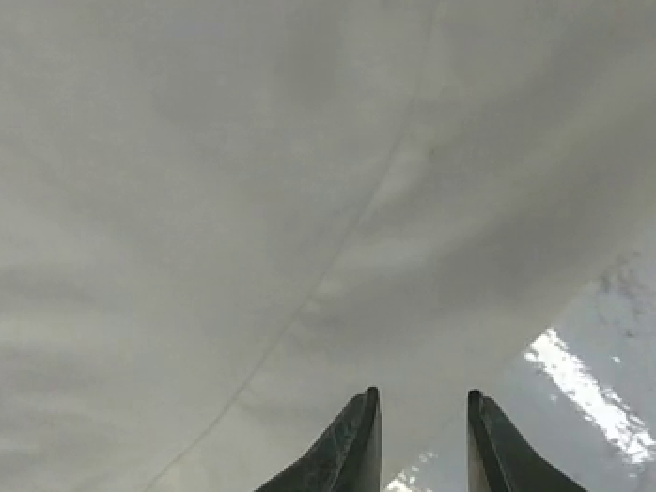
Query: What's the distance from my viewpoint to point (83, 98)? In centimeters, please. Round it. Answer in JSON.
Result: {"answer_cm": 21}
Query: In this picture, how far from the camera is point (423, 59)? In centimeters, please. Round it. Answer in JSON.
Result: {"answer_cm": 17}
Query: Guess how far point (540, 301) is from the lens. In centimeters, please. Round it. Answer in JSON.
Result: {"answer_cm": 18}
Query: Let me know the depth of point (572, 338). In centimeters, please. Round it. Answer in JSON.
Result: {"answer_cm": 18}
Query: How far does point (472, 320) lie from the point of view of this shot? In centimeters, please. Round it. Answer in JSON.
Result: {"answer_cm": 19}
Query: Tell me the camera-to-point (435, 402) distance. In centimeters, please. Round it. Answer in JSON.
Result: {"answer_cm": 20}
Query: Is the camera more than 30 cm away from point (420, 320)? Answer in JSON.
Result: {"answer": false}
